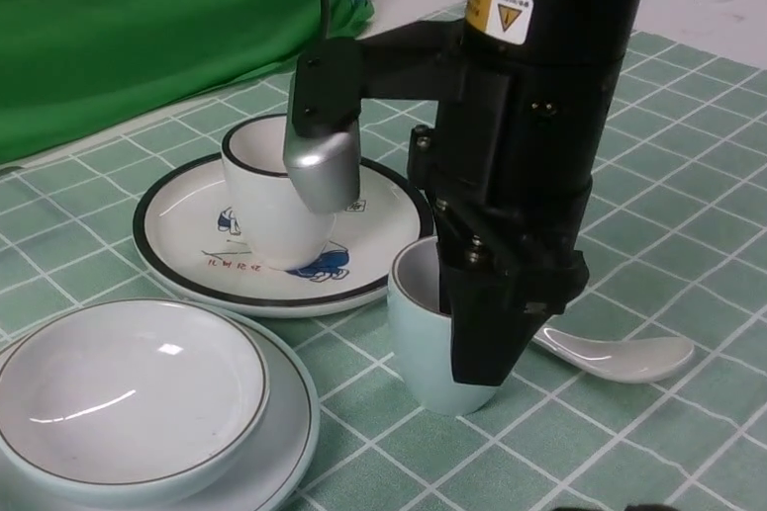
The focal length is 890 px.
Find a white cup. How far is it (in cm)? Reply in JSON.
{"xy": [286, 231], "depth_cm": 52.3}
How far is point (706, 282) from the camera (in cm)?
54.7
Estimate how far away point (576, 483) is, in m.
0.429
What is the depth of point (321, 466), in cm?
43.9
